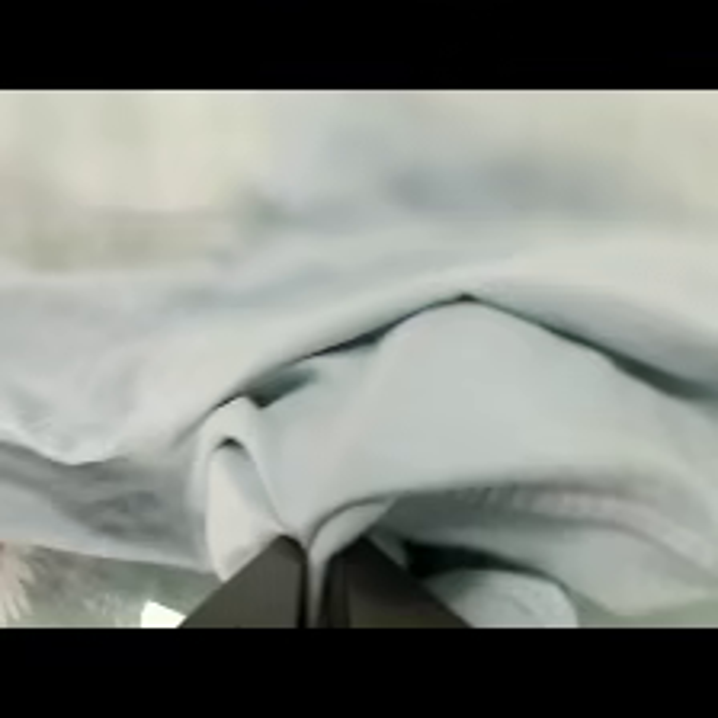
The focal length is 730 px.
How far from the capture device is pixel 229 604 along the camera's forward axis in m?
0.141
